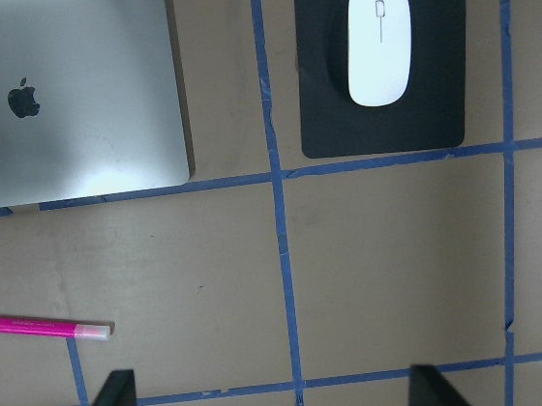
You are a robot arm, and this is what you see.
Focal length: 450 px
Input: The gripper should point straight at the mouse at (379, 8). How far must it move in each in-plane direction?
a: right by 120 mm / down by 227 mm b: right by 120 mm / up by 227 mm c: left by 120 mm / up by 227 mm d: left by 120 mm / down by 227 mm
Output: b
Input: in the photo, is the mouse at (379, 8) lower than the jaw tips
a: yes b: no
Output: b
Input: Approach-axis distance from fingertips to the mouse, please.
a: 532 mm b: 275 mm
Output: b
